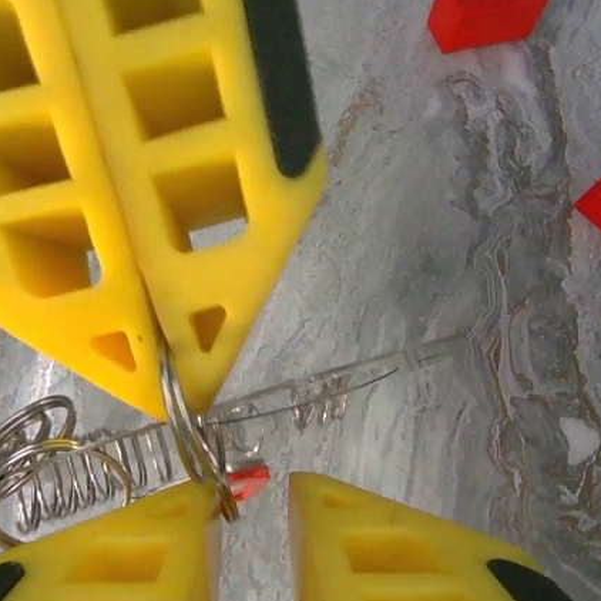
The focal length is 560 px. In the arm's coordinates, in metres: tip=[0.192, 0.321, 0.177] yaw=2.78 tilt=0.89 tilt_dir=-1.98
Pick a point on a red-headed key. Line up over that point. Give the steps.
Red-headed key: pixel (249, 483)
Going straight down, the gripper lands at: (237, 537)
Gap right in the image ≈ 0.005 m
Gap up in the image ≈ 0.021 m
Image right, in the arm's axes = (cos(yaw), sin(yaw)) = (cos(2.78), sin(2.78)) = (-0.935, 0.354)
Image up, in the arm's axes = (-sin(yaw), cos(yaw)) = (-0.354, -0.935)
Move = gap right · image right + gap up · image up = 0.005 · (-0.935, 0.354) + 0.021 · (-0.354, -0.935) = (-0.012, -0.018) m
Target = tip + move = (0.192, 0.321) + (-0.012, -0.018) = (0.180, 0.303) m
Length of the move = √((-0.012)² + (-0.018)²) = 0.022 m
Lined up before moving (within 0.02 m)? 0.022 ≥ 0.02, so no
